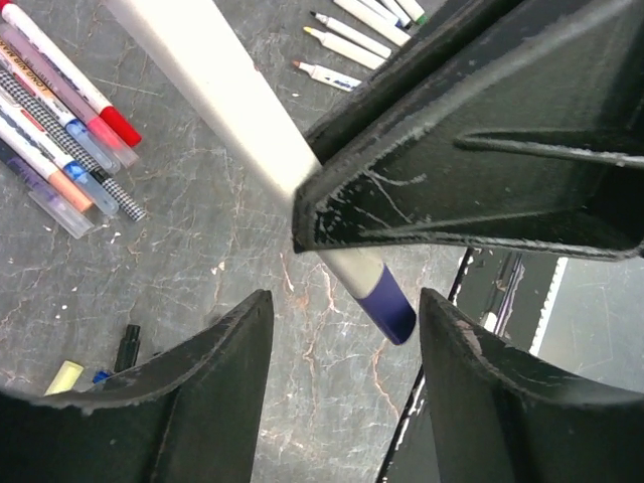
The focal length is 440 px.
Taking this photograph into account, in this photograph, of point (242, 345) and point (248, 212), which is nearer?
point (242, 345)

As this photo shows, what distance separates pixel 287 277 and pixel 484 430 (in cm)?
30.1

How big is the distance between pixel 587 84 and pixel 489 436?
0.070m

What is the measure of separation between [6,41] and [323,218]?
334 millimetres

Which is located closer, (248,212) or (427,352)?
(427,352)

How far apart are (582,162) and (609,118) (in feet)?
0.035

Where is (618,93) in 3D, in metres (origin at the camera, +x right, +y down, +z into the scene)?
(0.062, -0.031, 0.087)

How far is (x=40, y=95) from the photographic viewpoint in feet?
1.013

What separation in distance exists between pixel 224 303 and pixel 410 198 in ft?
0.936

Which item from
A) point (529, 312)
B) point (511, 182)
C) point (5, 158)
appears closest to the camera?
point (511, 182)

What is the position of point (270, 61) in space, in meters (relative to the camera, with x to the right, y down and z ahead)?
(-0.044, -0.156, 0.380)

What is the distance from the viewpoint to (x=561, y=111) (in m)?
0.086

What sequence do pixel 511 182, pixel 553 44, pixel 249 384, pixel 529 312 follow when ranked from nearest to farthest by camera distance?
pixel 553 44 < pixel 511 182 < pixel 249 384 < pixel 529 312

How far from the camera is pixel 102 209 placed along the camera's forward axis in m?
0.318

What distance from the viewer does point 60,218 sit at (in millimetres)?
310

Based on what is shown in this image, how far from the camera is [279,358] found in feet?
1.191

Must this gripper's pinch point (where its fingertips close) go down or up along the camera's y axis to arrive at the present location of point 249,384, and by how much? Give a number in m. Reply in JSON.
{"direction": "down", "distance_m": 0.018}

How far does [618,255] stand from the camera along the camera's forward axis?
0.309ft

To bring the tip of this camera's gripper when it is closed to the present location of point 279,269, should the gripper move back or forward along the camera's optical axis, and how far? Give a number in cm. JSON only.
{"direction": "forward", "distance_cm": 22.0}

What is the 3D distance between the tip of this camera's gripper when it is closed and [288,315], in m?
0.227

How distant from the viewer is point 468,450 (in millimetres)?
85

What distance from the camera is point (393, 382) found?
39.9cm

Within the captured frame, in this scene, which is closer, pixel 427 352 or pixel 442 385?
pixel 442 385

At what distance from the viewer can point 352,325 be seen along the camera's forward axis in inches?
15.29

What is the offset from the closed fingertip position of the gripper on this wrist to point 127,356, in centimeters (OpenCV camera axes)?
(-14.5, 6.2, 16.6)

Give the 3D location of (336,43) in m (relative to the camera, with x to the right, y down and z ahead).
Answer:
(0.014, -0.182, 0.401)

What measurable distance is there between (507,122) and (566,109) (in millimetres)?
14
